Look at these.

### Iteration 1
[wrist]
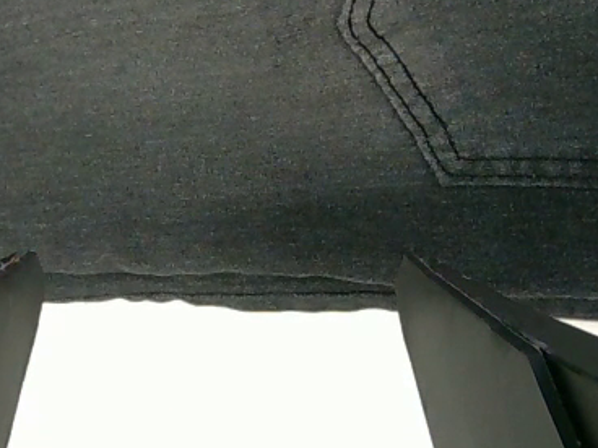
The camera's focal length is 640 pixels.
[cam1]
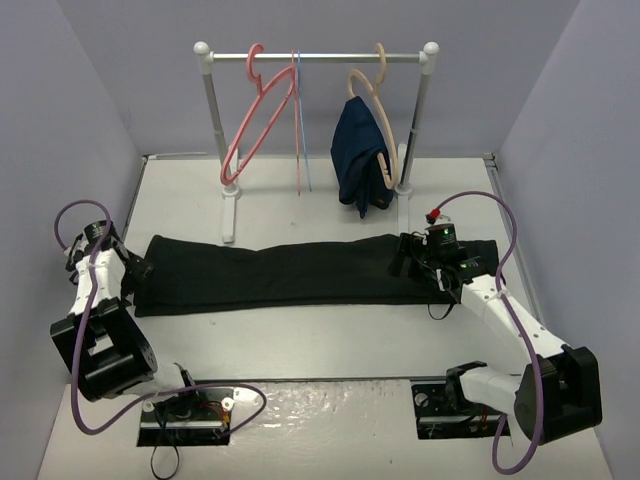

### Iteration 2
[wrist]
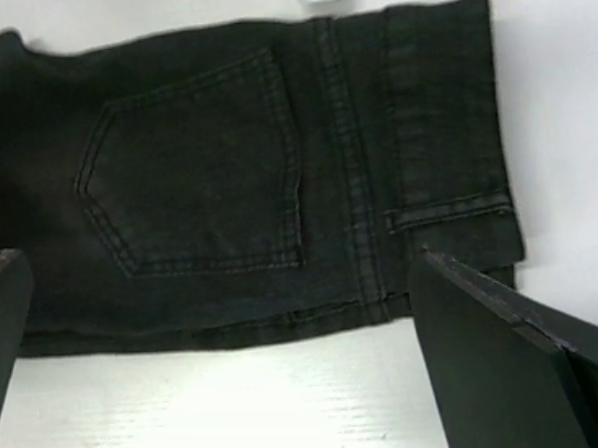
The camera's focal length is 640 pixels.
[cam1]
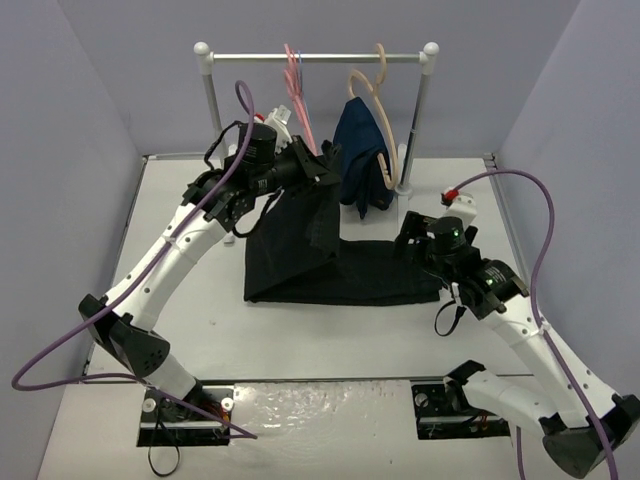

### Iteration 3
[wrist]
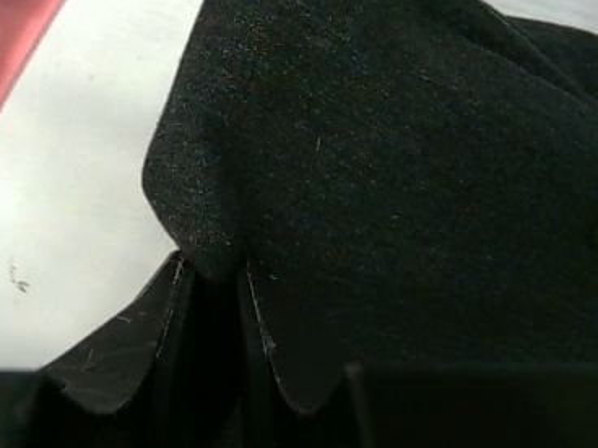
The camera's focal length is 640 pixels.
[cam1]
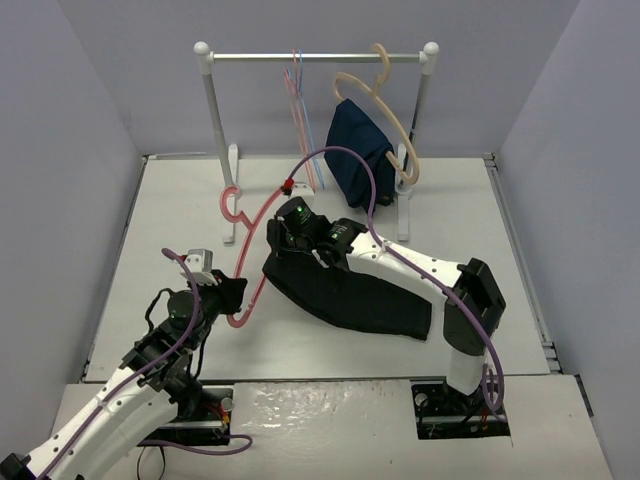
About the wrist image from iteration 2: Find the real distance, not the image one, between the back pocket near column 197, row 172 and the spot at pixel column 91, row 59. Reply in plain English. Straight-line distance, the back pocket near column 197, row 172 to the spot at pixel column 91, row 59: 9.9 cm.
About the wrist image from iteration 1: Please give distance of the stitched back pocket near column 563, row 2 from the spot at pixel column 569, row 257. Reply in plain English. Taking depth into account, the stitched back pocket near column 563, row 2 and the spot at pixel column 569, row 257 are 7.6 cm apart.
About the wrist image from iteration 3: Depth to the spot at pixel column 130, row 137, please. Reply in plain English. Looking through the camera, the spot at pixel column 130, row 137 is about 33.4 cm away.
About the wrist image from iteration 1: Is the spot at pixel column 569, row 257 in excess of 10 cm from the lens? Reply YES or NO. YES
